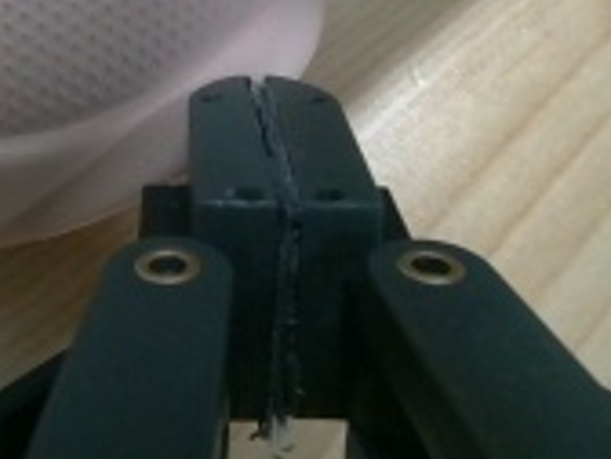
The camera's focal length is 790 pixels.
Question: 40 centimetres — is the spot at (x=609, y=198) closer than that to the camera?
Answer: Yes.

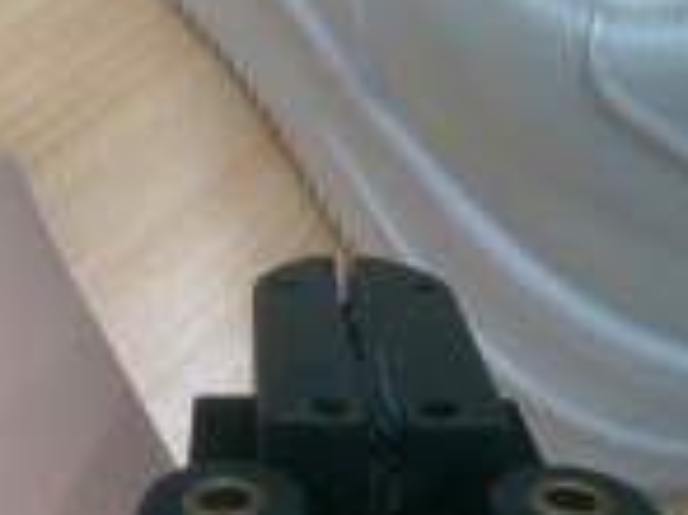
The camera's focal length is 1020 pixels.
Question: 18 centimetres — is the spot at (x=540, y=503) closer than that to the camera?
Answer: Yes.

